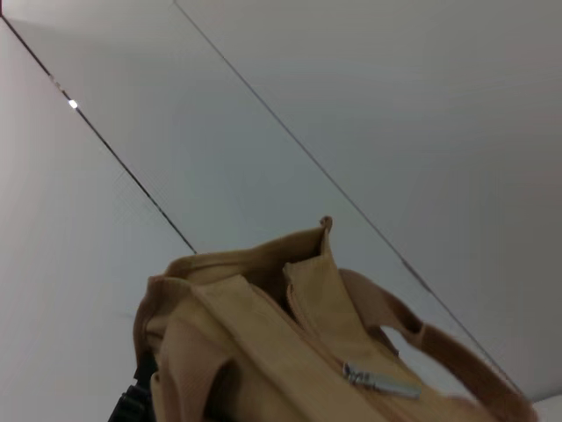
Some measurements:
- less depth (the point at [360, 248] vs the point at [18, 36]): point at [360, 248]
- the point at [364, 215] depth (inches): 28.0
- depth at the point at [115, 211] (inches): 39.0
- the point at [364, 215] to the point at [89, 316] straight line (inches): 19.1
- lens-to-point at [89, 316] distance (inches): 34.4
